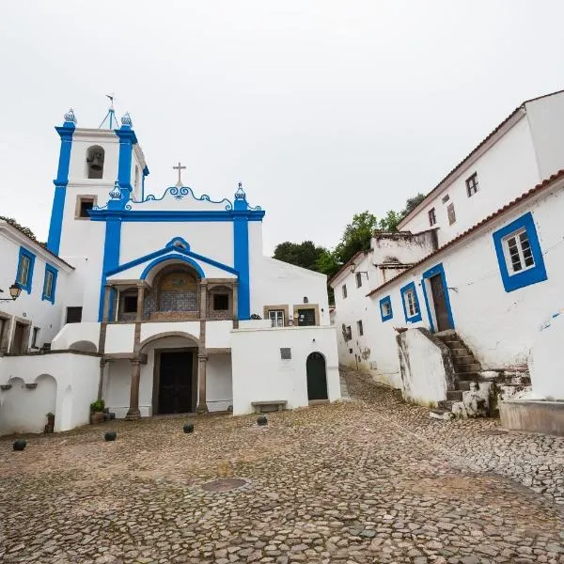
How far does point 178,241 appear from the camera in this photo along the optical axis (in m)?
19.6

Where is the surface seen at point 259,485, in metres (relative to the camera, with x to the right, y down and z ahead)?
(-0.33, 3.04, 5.46)

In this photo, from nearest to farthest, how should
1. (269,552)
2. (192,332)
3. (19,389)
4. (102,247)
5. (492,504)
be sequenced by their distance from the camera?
(269,552), (492,504), (19,389), (192,332), (102,247)

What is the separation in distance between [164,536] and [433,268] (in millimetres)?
11938

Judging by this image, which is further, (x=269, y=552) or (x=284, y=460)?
(x=284, y=460)

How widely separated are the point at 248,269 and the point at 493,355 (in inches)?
487

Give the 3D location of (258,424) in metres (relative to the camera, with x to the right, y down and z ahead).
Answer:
(-0.74, 4.38, 11.27)

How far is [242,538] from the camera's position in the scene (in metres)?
3.79

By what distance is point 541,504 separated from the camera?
4.20m

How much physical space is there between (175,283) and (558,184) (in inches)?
633

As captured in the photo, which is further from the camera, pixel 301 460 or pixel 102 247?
pixel 102 247

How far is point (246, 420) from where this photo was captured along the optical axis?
1240 cm

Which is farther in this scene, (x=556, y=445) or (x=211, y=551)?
(x=556, y=445)

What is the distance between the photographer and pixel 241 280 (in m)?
19.2

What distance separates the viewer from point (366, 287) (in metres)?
19.9

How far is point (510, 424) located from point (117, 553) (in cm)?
766

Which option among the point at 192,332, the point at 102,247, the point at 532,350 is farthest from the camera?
the point at 102,247

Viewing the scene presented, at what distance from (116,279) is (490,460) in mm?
15806

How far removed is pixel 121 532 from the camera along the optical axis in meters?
4.14

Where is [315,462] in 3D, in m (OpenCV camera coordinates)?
(0.59, 3.21, 6.53)

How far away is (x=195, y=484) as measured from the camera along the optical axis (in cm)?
578

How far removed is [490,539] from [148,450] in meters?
7.67

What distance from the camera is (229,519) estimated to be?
4.27 meters
